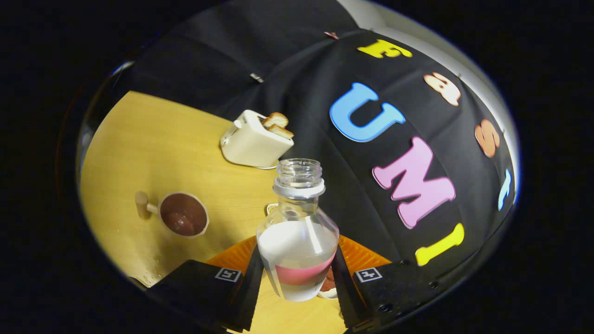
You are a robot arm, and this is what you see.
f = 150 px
How far would I have to move to get from the surface at <414, 211> to the cream toaster at <253, 141> in a straight line, in centimetres?
Answer:
About 67.2 centimetres, straight-line.
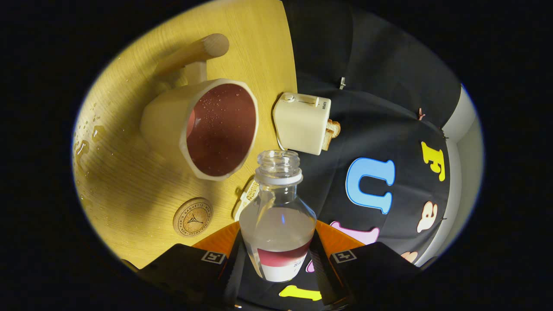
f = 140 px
How far would I have to move to get from the cream toy toaster at <302, 123> to the round cork coaster at <193, 217> in a straight line, in centimetres?
Answer:
About 35.3 centimetres, straight-line.
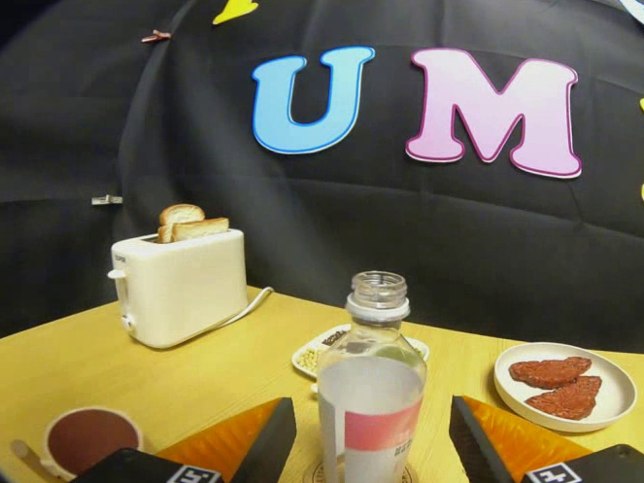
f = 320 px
How far would I have to move to get from the wooden table at <137, 366> to the white toaster at <180, 285> in a straight line, in centimetres?
Answer:
About 14.9 centimetres, straight-line.
